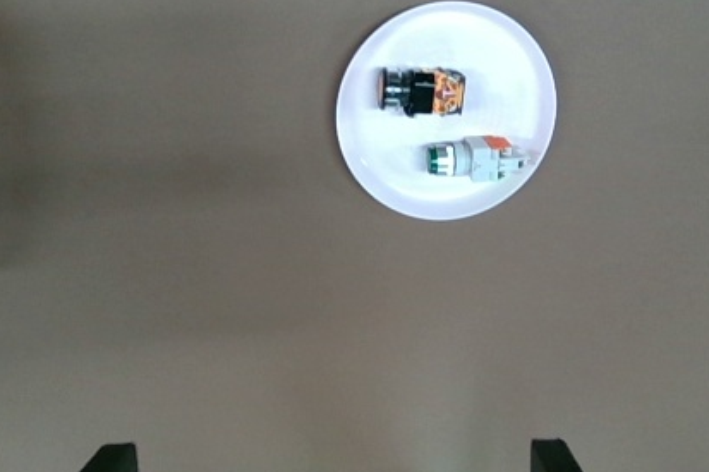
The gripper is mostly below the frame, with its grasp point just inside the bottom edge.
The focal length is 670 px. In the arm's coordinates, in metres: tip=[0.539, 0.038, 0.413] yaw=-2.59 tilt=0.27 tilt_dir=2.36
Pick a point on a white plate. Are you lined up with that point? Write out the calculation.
White plate: at (471, 38)
Spot straight below the gripper: (326, 99)
Error right in the picture ≈ 0.119 m
Error up in the picture ≈ 0.048 m
Picture right, in the arm's axes = (cos(yaw), sin(yaw)) = (cos(-2.59), sin(-2.59)) = (-0.852, -0.524)
Picture up, in the arm's axes = (-sin(yaw), cos(yaw)) = (0.524, -0.852)
Move = error right × picture right + error up × picture up = 0.119 × (-0.852, -0.524) + 0.048 × (0.524, -0.852) = (-0.076, -0.103) m
Target = tip + move = (0.539, 0.038) + (-0.076, -0.103) = (0.463, -0.065) m
Distance to move = √((-0.076)² + (-0.103)²) = 0.128 m
Lined up (within 0.02 m)? 0.128 ≥ 0.02, so no
